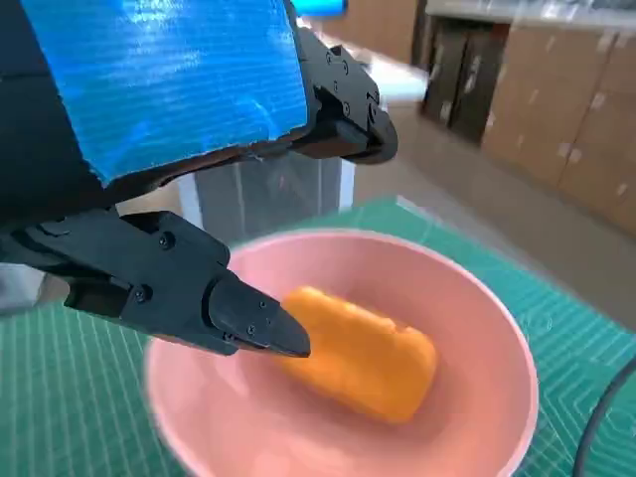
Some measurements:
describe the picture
A black robot gripper reaches over a bowl with a chunky object inside, set on a patterned mat, with blurry cabinets in the background.
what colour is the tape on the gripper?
Bright blue
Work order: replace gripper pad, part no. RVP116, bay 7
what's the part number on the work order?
The part number is RVP116.
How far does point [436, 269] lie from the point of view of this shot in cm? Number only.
25.5
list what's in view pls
A black gripper with blue tape, a pink bowl holding an orange block-like object, a green patterned mat, a dark cable and some brown cabinets.
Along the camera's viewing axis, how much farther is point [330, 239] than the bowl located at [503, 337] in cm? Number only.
7.8
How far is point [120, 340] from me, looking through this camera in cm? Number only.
31.6
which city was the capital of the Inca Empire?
Cusco was the capital of the Inca Empire.
